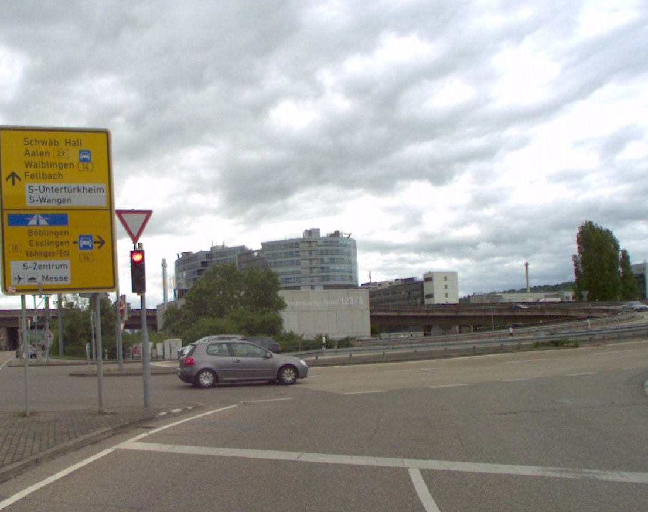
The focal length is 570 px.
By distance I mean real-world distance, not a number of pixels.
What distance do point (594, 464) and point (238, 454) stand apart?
402 cm

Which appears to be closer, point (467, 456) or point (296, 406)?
point (467, 456)

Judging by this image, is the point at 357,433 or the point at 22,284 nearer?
the point at 357,433

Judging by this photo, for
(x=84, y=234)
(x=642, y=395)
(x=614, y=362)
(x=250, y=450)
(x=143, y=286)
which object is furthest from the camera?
(x=614, y=362)

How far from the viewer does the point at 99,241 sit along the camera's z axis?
1070 centimetres

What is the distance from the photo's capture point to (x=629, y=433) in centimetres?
943

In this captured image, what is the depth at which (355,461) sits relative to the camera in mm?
6793

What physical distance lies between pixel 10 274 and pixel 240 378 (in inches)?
345

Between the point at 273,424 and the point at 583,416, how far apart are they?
543 cm

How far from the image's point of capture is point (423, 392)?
15.5 m

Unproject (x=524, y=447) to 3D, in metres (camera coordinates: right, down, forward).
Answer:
(2.53, 2.53, 8.27)

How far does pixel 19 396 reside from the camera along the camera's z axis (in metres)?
14.2

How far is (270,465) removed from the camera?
6548 millimetres

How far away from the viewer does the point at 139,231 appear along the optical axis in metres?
12.0

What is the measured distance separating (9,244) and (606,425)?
1061cm

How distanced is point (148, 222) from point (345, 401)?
6022 millimetres

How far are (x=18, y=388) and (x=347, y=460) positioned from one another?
14.4m

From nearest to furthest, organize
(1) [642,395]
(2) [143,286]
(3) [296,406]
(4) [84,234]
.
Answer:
(4) [84,234] < (2) [143,286] < (3) [296,406] < (1) [642,395]

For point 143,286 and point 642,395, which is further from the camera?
point 642,395

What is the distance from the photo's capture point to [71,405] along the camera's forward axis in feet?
40.6

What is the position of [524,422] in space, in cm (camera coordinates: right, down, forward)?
(318, 278, 1049)

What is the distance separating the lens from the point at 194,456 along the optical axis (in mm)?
6878

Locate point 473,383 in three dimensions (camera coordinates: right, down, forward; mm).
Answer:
(4054, 3679, 17899)
